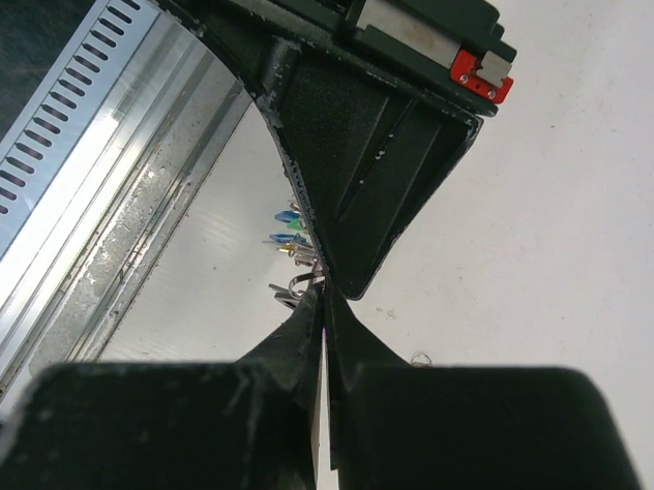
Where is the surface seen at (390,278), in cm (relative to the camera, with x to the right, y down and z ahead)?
(5.9, 3.1, 37.3)

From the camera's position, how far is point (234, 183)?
32.7cm

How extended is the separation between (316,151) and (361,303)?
25.3 centimetres

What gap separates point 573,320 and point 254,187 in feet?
1.24

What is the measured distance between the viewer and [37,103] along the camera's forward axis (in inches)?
11.22

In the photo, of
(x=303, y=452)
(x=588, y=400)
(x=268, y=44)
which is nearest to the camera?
(x=588, y=400)

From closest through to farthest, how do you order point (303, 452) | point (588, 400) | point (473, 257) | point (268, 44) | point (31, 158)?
1. point (588, 400)
2. point (303, 452)
3. point (268, 44)
4. point (31, 158)
5. point (473, 257)

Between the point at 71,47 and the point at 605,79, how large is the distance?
0.52 metres

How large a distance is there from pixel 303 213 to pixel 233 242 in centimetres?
19.8

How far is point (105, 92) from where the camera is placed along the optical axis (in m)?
0.30

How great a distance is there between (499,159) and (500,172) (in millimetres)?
12

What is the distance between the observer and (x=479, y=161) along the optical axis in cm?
39.8

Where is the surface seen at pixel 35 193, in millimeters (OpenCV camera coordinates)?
(-209, -37, 287)

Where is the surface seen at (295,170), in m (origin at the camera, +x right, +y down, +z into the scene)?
(-0.010, -0.024, 0.131)

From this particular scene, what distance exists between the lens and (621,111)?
1.489 ft

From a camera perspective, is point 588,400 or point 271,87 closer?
point 588,400

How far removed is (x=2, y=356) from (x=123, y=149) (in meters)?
0.17

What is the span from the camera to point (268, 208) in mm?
335

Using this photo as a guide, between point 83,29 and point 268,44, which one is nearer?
point 268,44

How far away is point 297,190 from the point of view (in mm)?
137

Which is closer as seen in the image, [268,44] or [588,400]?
[588,400]

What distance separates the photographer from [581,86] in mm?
434

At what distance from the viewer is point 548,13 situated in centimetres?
41.6
